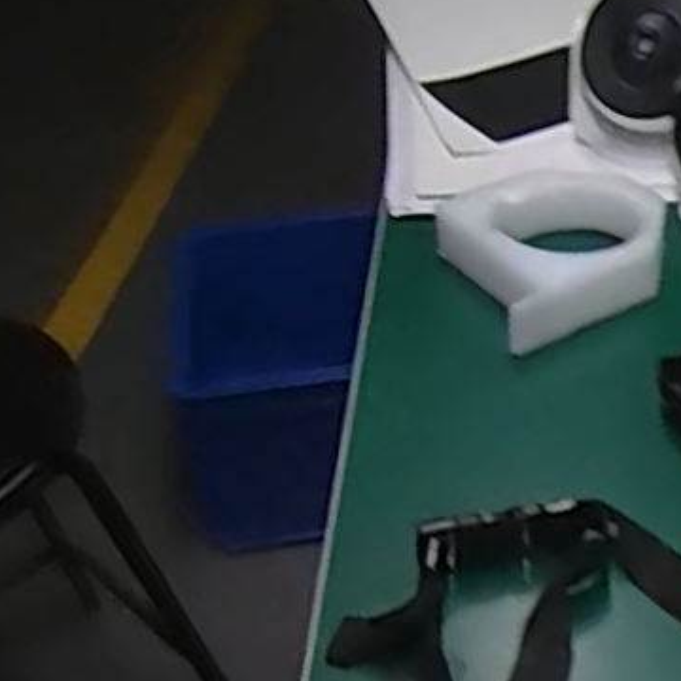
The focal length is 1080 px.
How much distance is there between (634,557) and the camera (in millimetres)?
482

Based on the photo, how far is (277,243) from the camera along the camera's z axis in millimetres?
1641

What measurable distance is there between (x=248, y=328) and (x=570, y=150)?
897 mm

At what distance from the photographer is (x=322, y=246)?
164.7cm

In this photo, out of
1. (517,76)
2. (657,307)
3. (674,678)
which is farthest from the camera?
(517,76)

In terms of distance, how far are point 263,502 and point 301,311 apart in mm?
292

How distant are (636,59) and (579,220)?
135 mm

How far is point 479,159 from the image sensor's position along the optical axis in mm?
813

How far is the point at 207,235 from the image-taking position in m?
1.726

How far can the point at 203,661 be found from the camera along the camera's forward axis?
1153 millimetres

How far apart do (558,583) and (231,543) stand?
1126 mm

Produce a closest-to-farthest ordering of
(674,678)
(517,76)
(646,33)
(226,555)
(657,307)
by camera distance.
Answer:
(674,678), (657,307), (646,33), (517,76), (226,555)

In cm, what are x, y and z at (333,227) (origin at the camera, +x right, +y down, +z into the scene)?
(-1.0, -17.0, 163.7)

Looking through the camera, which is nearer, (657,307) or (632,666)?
(632,666)

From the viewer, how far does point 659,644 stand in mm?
440

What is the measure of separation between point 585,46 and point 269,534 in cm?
96.0

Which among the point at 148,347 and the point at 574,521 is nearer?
the point at 574,521

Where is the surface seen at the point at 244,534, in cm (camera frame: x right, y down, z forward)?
(-13.5, 27.5, 155.2)

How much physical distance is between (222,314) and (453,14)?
24.05 inches

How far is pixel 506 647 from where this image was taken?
44.7cm

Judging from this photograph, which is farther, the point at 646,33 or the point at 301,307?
the point at 301,307

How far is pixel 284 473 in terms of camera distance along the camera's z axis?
1.521 meters

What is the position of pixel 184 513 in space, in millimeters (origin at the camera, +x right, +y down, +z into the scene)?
(-220, 245, 1555)
